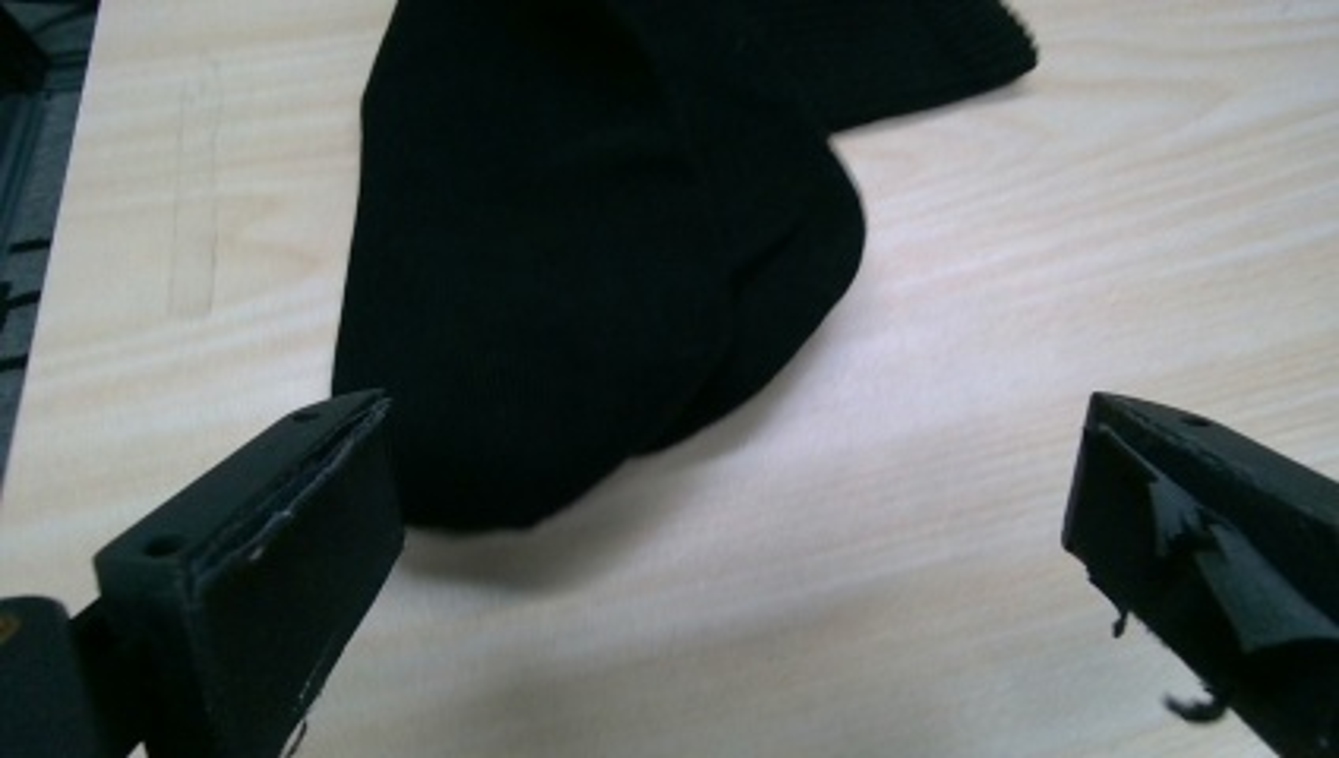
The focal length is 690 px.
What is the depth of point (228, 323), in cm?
14.9
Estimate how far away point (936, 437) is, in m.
0.139
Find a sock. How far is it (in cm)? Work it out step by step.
Location: (585, 270)
Opposite edges: (353, 247), (837, 298)
Span in the image = sqrt((837 - 353)**2 + (298 - 247)**2) = 487 px
Physical span ~ 11.0 cm
Depth = focal length * physical span / span in the image = 690 * 11.0 / 487 = 15.6 cm
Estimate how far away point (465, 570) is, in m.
0.126
